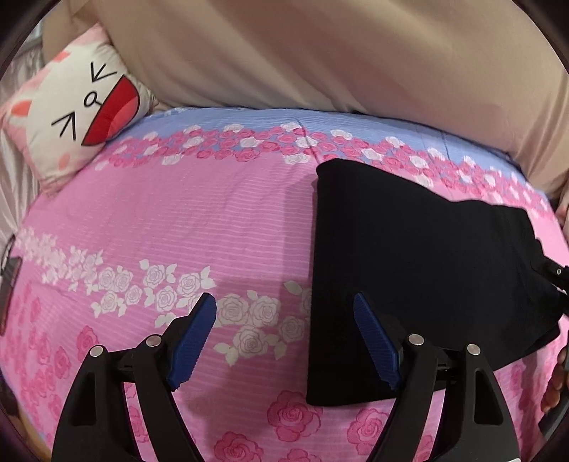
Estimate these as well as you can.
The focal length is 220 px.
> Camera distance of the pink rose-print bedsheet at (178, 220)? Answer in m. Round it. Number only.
0.22
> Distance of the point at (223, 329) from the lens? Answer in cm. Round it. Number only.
15
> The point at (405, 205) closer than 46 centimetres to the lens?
yes
